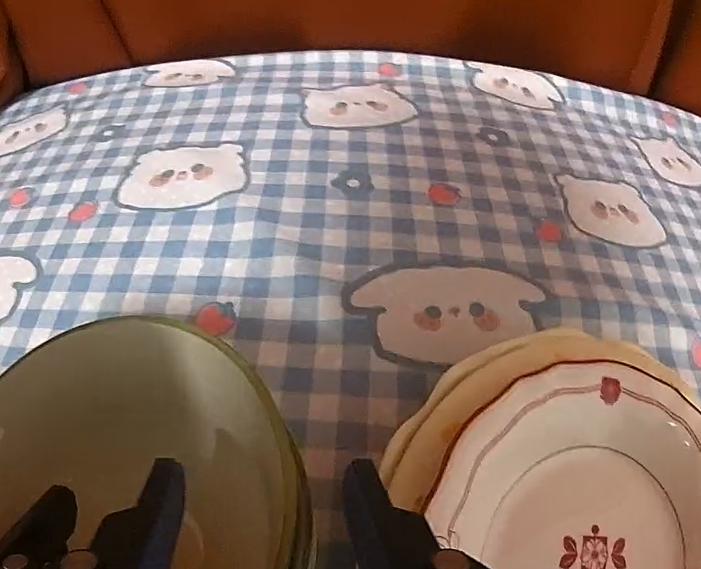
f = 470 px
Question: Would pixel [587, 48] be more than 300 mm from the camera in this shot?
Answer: Yes.

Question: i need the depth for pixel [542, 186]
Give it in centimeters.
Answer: 34.5 cm.

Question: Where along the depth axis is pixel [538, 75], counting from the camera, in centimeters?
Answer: 45.0 cm.

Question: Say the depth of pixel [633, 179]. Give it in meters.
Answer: 0.369 m.

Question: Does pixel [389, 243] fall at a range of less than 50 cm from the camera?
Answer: Yes.

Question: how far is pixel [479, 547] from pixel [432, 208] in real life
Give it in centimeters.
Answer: 22.0 cm.

